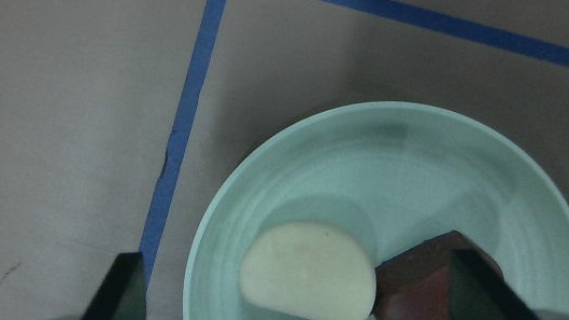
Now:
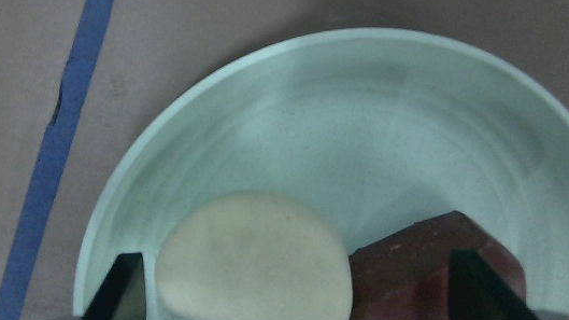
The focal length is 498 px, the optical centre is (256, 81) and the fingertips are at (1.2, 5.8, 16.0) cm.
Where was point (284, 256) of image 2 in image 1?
[326, 260]
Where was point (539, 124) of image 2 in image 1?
[509, 163]
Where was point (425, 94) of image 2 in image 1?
[422, 144]
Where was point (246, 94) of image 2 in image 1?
[294, 151]
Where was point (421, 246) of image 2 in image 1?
[427, 255]
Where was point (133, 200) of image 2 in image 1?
[219, 230]
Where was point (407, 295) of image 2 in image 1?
[417, 288]
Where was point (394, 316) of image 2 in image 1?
[409, 303]
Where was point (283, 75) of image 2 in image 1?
[319, 137]
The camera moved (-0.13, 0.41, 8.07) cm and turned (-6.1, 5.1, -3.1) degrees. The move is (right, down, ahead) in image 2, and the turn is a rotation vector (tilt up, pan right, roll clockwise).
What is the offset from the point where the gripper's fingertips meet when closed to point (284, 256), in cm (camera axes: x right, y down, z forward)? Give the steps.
Match in image 1: (326, 260)
Lens distortion: small
Corrected for the turn = (326, 260) rotated by (6.1, -5.1, 3.1) degrees = (272, 203)
Disparity in y = 203 - 256 = -53 px
Pixels from centre = 203 - 81 = 122 px
Depth = (focal length · move down - pixels from centre · move ahead) / disparity = (498 · 0.41 - 122 · 8.07) / (-53) = (204.18 - 984.54) / (-53) = -780.36 / (-53) = 14.7 cm
Right of the camera = (x - centre x) · depth / focal length = (284 - 256) · 14.7 / 498 = 0.8 cm
Down from the camera = (y - centre y) · depth / focal length = (256 - 81) · 14.7 / 498 = 5.2 cm
Offset = (right, down, depth) - fingertips = (0.8, 5.2, 14.7) - (1.2, 5.8, 16.0) = (-0.4, -0.6, -1.3) cm
If I closed now, would that point be between the fingertips? yes
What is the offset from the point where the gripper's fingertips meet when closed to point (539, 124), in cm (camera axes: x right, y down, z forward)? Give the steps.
Match in image 1: (509, 163)
Lens distortion: small
Corrected for the turn = (509, 163) rotated by (6.1, -5.1, 3.1) degrees = (450, 119)
Disparity in x = 450 - 539 = -89 px
Pixels from centre = 450 - 256 = 194 px
Depth = (focal length · move right - pixels from centre · move ahead) / disparity = (498 · (-0.13) - 194 · 8.07) / (-89) = (-64.74 - 1565.58) / (-89) = -1630.32 / (-89) = 18.3 cm
Right of the camera = (x - centre x) · depth / focal length = (539 - 256) · 18.3 / 498 = 10.4 cm
Down from the camera = (y - centre y) · depth / focal length = (124 - 81) · 18.3 / 498 = 1.6 cm
Offset = (right, down, depth) - fingertips = (10.4, 1.6, 18.3) - (1.2, 5.8, 16.0) = (9.2, -4.2, 2.3) cm
If I closed now, would that point be between the fingertips? no
